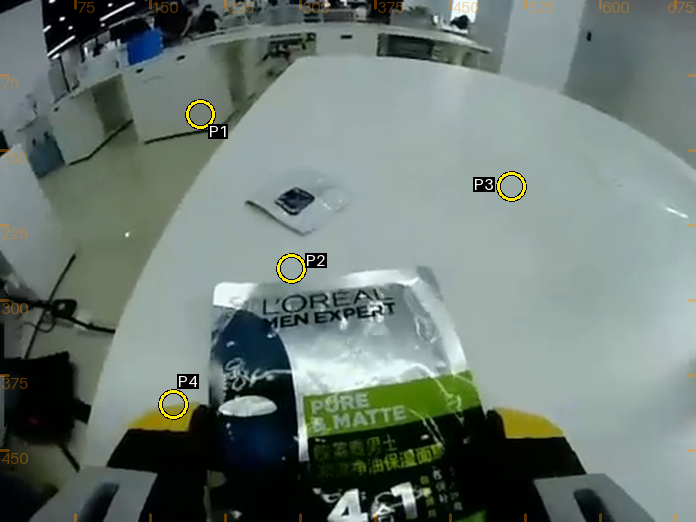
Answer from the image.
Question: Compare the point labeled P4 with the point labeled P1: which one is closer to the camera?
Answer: Of the point labeled P1 and the point labeled P4, the one nearer the lens is the point labeled P4.

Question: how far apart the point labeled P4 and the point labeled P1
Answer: The 3D distance between the point labeled P4 and the point labeled P1 comes to 2.547 m.

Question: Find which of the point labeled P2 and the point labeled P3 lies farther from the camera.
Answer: Of the two, the point labeled P2 and the point labeled P3, the farther is the point labeled P3.

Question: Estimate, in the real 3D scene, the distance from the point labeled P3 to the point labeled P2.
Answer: The Euclidean distance from the point labeled P3 to the point labeled P2 measures 0.211 m.

